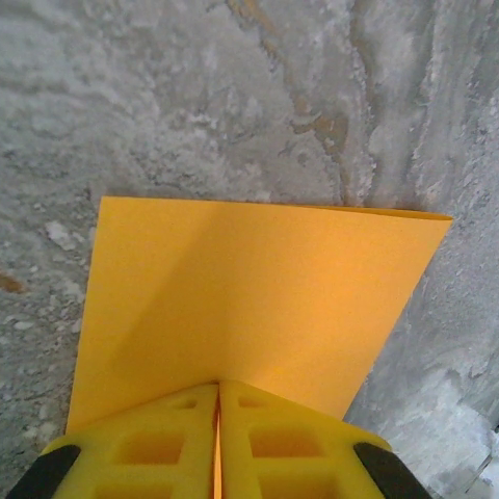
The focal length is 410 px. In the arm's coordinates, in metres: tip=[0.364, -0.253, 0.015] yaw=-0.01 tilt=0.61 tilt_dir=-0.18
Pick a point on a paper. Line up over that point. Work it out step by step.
Paper: at (280, 298)
Going straight down, the gripper lands at: (212, 402)
Gap right in the image ~ 0.016 m
Gap up in the image ~ 0.024 m
Image right, in the arm's axes = (cos(yaw), sin(yaw)) = (cos(-0.01), sin(-0.01)) = (1.000, -0.010)
Image up, in the arm's axes = (-sin(yaw), cos(yaw)) = (0.010, 1.000)
Move = gap right * image right + gap up * image up = 0.016 * (1.000, -0.010) + 0.024 * (0.010, 1.000) = (0.016, 0.024) m
Goal = tip + move = (0.364, -0.253) + (0.016, 0.024) = (0.380, -0.229) m
Distance to move = sqrt(0.016**2 + 0.024**2) = 0.029 m
Lined up before the move (within 0.02 m)? 0.029 >= 0.02, so no
